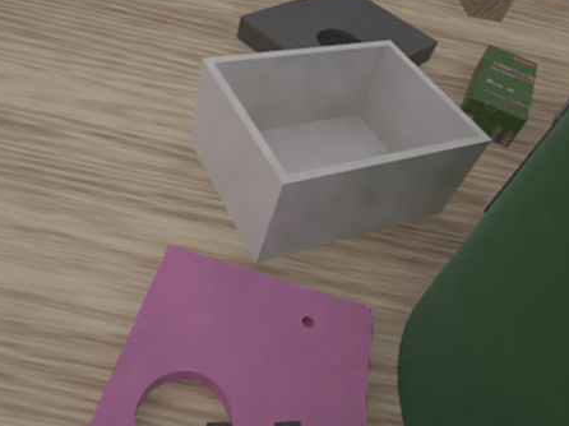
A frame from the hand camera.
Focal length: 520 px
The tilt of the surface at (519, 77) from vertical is 90°.
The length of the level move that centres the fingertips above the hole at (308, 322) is 0.076 m.
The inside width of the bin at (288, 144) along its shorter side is 0.081 m.
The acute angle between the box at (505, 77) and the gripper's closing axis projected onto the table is 63°.
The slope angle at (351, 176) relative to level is 89°.
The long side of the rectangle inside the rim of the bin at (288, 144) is 0.111 m.
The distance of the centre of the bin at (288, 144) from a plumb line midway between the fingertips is 0.175 m.
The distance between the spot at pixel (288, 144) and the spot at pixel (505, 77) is 0.178 m.
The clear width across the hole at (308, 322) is 0.006 m.
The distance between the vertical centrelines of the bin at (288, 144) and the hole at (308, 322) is 0.102 m.
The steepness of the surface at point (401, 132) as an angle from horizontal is 90°.
